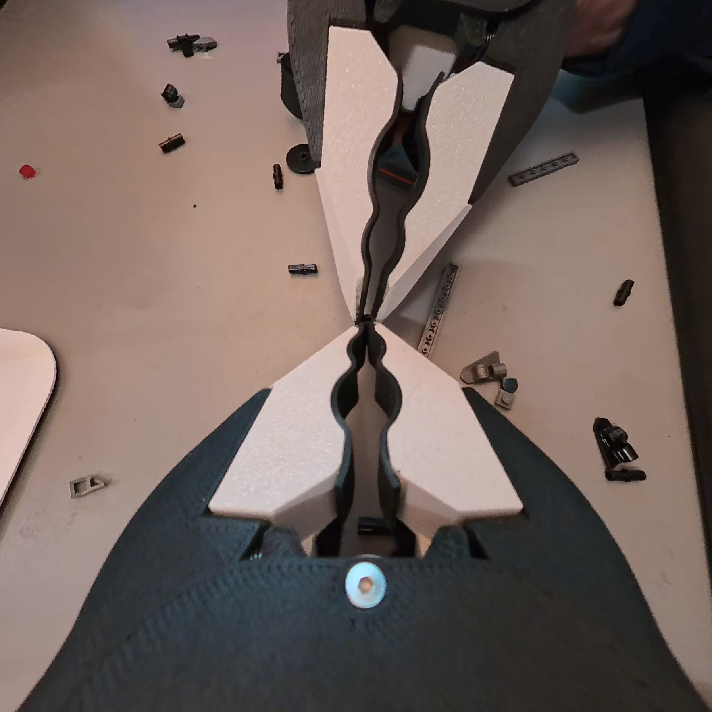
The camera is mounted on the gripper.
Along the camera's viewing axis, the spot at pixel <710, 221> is 17.2cm out.
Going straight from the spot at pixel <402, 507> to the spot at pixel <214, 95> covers 29.8cm.
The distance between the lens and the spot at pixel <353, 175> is 12.3cm.
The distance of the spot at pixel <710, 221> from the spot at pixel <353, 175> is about 20.3cm.
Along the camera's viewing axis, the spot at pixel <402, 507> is 7.0cm out.
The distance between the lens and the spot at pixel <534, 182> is 20.6cm.
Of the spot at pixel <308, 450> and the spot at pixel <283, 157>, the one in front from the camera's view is the spot at pixel <308, 450>.
